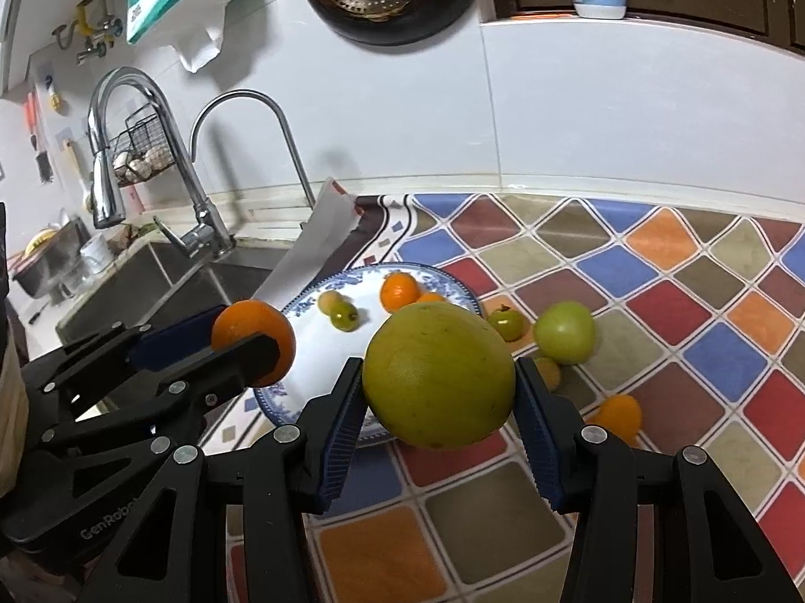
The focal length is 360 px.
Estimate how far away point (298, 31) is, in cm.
38.2
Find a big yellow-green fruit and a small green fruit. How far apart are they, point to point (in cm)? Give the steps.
Big yellow-green fruit: at (439, 371), depth ≈ 9.9 cm
Small green fruit: at (507, 321), depth ≈ 29.2 cm
Offset in the image plane ≈ 5.8 cm
Depth offset = 29.2 - 9.9 = 19.3 cm
Total distance = √(offset in the image plane² + depth offset²) = √(5.8² + 19.3²) = 20.2 cm
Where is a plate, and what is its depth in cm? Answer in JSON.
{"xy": [322, 347], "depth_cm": 32.6}
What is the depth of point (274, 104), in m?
0.354
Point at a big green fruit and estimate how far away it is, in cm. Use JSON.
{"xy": [565, 329], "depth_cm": 24.9}
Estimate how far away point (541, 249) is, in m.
0.397
